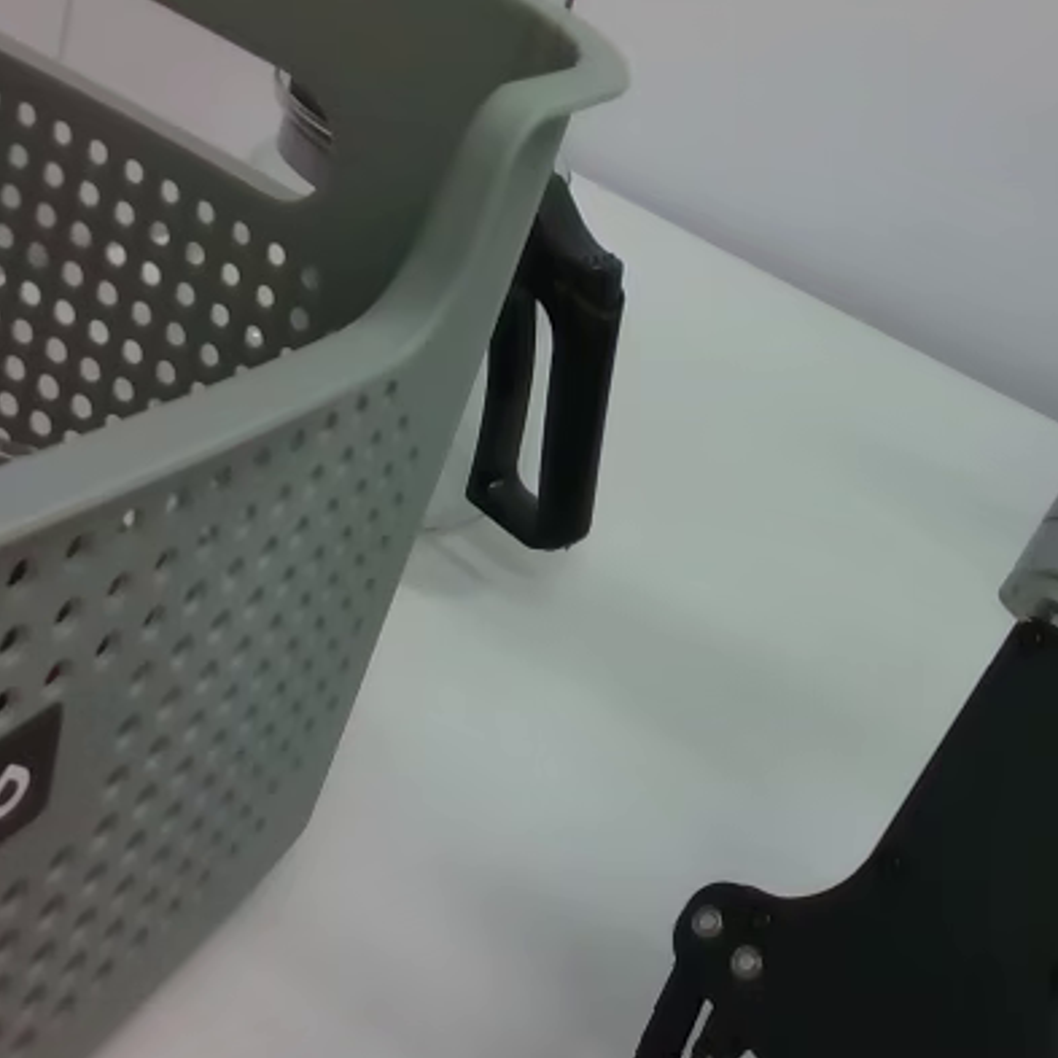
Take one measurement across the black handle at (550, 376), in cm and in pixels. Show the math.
Physical span ≈ 10.1 cm
Endpoints: (523, 541), (578, 209)
Span in pixels = √((578 − 523)² + (541 − 209)²) = 337 px
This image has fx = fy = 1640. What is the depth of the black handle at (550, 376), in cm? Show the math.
Depth = focal length × physical span ÷ span in pixels = 1640 × 10.1 ÷ 337 = 49.2 cm
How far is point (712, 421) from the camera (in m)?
0.691
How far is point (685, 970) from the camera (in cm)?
27.8
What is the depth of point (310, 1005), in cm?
34.9
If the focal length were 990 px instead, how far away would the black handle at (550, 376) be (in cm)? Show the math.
Depth = focal length × physical span ÷ span in pixels = 990 × 10.1 ÷ 337 = 29.7 cm
